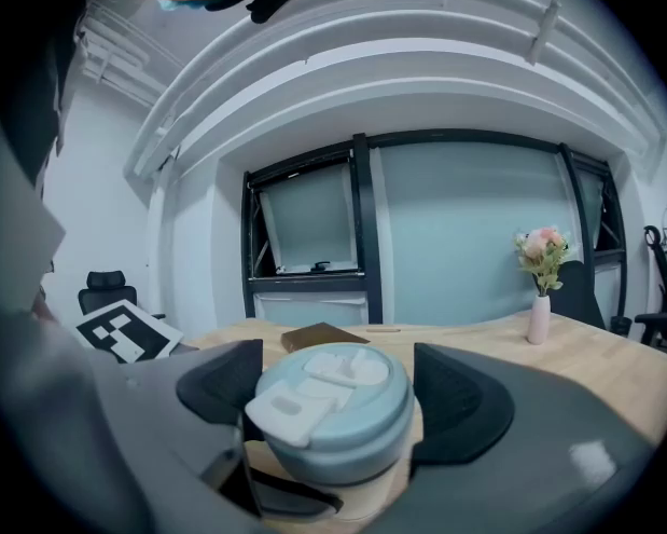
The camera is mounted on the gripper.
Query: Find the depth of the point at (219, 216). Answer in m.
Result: 0.945 metres.
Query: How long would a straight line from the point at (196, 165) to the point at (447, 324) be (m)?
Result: 2.231 metres.
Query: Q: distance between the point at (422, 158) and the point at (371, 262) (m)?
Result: 0.756 metres.
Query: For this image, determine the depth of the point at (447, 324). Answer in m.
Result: 0.819 metres.
